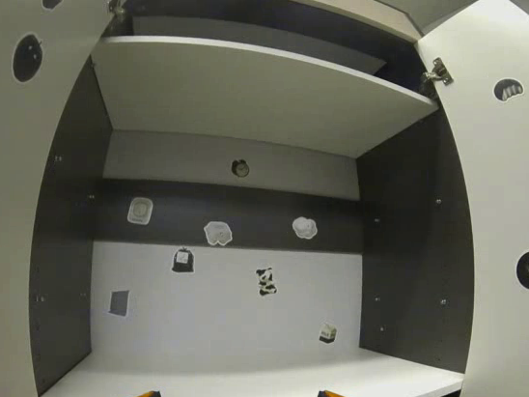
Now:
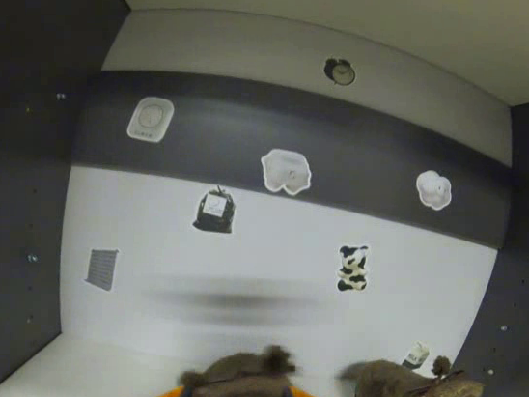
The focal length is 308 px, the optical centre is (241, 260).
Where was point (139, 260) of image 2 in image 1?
[141, 294]
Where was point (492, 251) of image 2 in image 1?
[358, 256]
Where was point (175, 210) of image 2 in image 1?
[159, 262]
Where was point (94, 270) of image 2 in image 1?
[114, 305]
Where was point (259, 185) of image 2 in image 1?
[204, 243]
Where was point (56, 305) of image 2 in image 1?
[88, 331]
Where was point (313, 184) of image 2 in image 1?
[233, 238]
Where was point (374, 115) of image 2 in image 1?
[261, 193]
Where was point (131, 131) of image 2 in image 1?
[130, 219]
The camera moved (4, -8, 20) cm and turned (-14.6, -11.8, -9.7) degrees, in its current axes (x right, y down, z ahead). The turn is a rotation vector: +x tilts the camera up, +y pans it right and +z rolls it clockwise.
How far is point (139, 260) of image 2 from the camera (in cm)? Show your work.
In image 1: (141, 294)
Lens distortion: too large to triangulate
Depth ~ 27.5 cm
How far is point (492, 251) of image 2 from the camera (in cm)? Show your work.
In image 1: (358, 256)
Lens distortion: too large to triangulate
Depth ~ 27.0 cm
